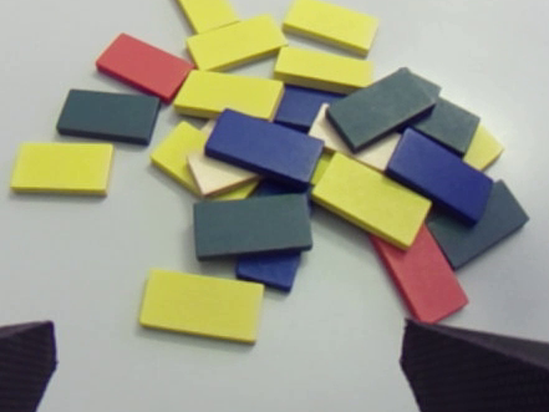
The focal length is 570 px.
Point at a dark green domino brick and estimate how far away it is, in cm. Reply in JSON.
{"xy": [107, 116], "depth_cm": 23.5}
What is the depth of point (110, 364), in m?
0.20
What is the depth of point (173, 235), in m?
0.21
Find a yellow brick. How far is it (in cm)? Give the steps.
Pixel: (207, 306)
Edges: (143, 296), (258, 314)
Size in the image = √((258 - 143)² + (314 - 296)²) = 116 px
Physical size ≈ 4.1 cm
Depth = focal length · physical size / size in the image = 570 · 4.1 / 116 = 20.1 cm
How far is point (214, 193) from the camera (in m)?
0.21
